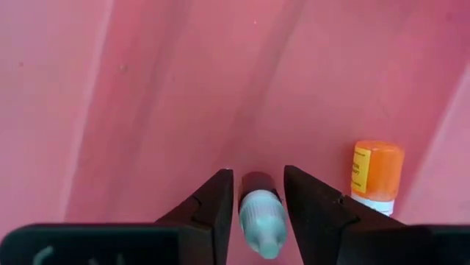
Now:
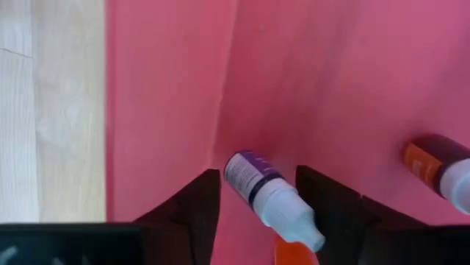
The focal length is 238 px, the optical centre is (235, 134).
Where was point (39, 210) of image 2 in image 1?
out of view
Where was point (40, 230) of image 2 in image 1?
on the gripper
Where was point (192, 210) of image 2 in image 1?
on the gripper
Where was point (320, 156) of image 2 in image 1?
[130, 183]
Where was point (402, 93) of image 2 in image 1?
[196, 132]
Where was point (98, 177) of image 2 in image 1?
out of view
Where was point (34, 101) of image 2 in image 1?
out of view
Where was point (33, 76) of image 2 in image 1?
out of view
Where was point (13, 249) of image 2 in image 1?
on the gripper
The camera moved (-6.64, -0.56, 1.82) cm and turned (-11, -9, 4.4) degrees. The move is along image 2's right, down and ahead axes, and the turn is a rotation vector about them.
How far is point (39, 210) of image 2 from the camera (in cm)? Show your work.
Same point in image 1: out of view, so can't triangulate
Estimated depth ≈ 14.1 cm
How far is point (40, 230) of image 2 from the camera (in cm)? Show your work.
Same point in image 1: it moves with the camera, so can't triangulate
Estimated depth ≈ 3.4 cm
